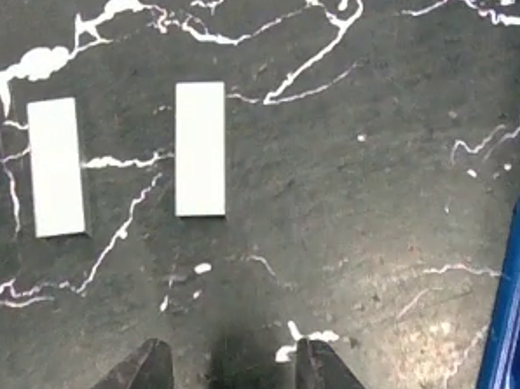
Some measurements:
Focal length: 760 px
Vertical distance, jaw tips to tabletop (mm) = 40
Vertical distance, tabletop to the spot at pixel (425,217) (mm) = 0
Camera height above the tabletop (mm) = 189
